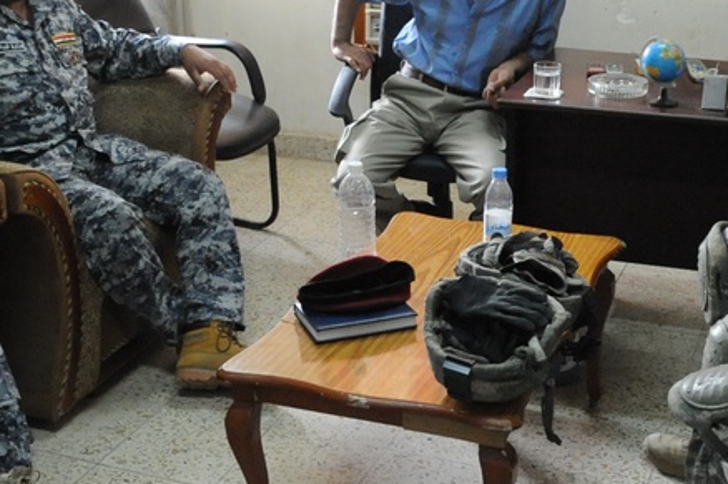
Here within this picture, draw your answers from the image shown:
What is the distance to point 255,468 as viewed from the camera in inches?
94.8

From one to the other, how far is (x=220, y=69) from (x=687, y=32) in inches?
71.6

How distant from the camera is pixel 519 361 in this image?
215cm

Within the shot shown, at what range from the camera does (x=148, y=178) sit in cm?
334

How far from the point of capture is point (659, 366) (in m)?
3.27

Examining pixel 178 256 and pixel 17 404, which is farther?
pixel 178 256

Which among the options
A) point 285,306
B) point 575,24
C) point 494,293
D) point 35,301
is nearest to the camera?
point 494,293

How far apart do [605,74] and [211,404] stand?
143cm

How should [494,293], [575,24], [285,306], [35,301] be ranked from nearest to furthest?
[494,293]
[35,301]
[285,306]
[575,24]

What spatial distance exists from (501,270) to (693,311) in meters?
1.29

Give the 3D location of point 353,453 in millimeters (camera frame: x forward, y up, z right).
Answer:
(2880, -496, -25)

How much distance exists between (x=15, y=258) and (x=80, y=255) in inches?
6.5

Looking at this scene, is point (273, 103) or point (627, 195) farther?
point (273, 103)

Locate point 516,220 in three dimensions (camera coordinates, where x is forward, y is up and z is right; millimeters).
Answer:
(3482, 61, 432)

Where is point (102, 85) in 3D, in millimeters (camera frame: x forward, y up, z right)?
(3668, 467, -783)

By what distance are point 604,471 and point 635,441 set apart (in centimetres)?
17

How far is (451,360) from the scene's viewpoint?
216 cm

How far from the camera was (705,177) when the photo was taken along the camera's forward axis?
3255mm

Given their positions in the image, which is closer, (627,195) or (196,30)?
(627,195)

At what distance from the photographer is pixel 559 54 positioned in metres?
3.94

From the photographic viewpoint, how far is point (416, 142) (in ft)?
12.4

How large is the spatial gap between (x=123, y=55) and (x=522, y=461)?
169 cm

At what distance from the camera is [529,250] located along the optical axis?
8.45 ft
